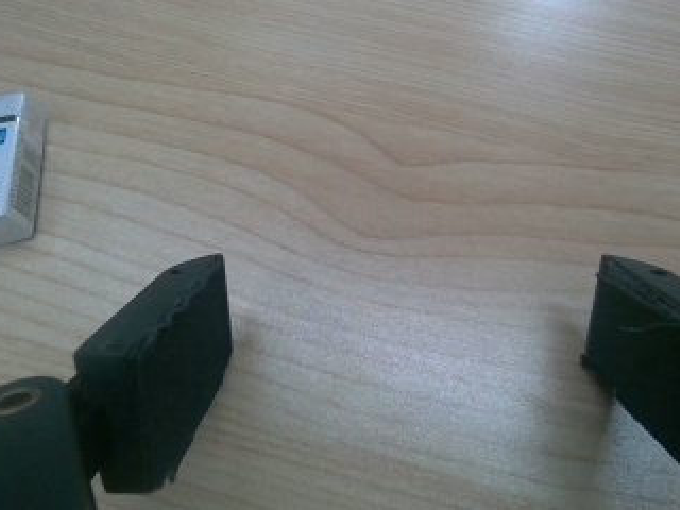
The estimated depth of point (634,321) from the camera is 7.2 centimetres.
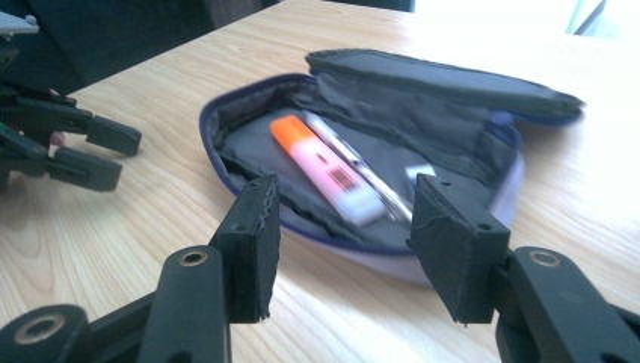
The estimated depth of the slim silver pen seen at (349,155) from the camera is 23.3 centimetres.
